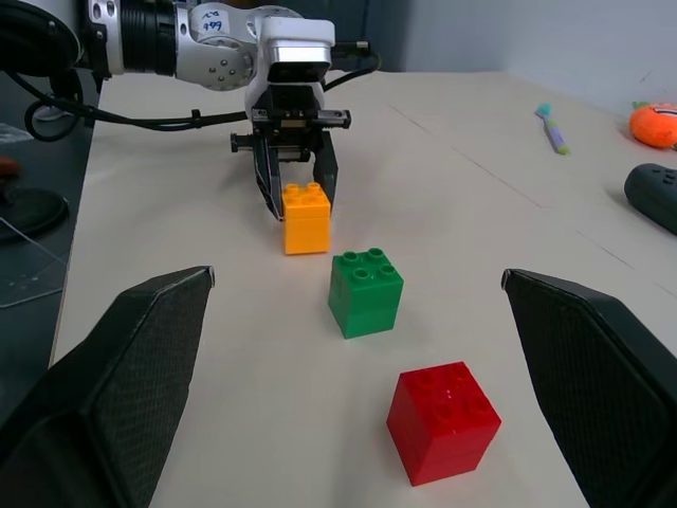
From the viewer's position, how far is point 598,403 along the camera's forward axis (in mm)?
61

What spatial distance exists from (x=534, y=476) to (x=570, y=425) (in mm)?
27

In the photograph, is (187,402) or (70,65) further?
(70,65)

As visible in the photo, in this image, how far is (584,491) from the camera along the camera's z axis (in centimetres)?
6.5

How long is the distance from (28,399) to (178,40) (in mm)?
258

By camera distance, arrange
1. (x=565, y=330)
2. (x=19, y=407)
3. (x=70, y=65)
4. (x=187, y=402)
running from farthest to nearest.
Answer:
1. (x=70, y=65)
2. (x=187, y=402)
3. (x=565, y=330)
4. (x=19, y=407)

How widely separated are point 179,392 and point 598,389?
0.220ft

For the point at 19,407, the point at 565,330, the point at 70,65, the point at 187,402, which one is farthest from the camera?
the point at 70,65

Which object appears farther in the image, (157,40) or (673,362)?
(157,40)

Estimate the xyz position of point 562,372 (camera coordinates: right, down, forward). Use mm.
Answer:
(39, 20, 70)

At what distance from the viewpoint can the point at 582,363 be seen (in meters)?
0.064

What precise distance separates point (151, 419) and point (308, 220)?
16.3cm

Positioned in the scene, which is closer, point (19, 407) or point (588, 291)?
point (19, 407)

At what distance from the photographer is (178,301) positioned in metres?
0.072

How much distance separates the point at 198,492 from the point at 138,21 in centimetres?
26.2

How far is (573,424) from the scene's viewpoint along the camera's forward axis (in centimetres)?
6.7

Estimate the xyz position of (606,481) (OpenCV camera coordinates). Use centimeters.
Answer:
(3.9, 3.3, 5.9)

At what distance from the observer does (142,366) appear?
0.060m

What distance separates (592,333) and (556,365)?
0.013 metres

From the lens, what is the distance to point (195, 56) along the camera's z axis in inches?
10.22

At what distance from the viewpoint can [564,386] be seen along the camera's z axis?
0.070 metres

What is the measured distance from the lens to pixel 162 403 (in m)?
0.066

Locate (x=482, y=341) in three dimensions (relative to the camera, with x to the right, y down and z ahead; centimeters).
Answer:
(4.8, 2.8, 13.3)
